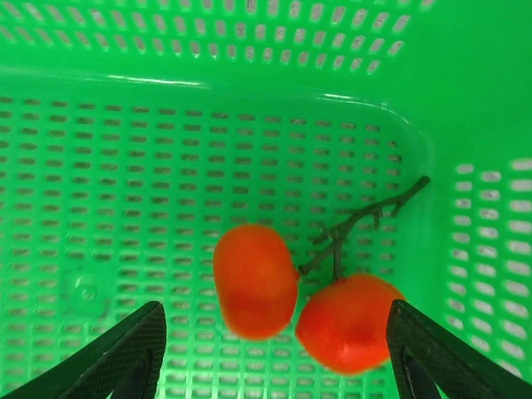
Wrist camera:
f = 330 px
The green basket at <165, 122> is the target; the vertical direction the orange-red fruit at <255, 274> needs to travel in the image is up.
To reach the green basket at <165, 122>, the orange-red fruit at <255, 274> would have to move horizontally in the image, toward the left.
